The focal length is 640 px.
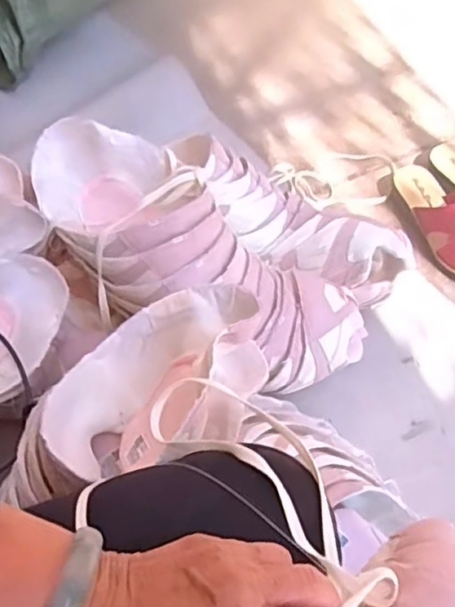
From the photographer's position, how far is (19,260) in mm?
692

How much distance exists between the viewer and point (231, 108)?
43.12 inches

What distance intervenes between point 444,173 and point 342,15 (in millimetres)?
409

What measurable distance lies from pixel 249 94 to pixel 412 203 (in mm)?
355

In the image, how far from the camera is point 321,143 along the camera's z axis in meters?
1.04

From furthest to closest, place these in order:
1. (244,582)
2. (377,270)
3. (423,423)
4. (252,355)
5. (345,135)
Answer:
(345,135)
(377,270)
(423,423)
(252,355)
(244,582)

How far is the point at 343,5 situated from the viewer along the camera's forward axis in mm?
1210

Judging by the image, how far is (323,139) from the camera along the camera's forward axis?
104.2 cm

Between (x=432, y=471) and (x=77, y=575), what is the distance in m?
0.58

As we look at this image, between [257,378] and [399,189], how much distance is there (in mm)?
511

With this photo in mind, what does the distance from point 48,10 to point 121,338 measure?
728 mm

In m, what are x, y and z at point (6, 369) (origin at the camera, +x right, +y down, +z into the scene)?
(-0.225, 0.069, 0.677)

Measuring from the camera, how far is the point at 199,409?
1.471 feet

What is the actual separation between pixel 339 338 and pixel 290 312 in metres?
0.06

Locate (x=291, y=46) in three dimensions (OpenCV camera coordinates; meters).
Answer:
(0.114, -0.437, 1.140)

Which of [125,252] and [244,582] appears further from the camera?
[125,252]

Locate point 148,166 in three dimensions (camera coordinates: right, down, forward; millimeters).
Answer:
(-84, -148, 730)

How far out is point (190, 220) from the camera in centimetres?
66.3

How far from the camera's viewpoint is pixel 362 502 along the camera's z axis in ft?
2.02

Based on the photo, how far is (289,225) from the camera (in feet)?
2.62

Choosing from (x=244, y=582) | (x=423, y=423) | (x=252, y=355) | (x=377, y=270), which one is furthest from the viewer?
(x=377, y=270)

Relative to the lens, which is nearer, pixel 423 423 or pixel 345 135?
pixel 423 423

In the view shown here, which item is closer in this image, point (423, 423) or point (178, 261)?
point (178, 261)
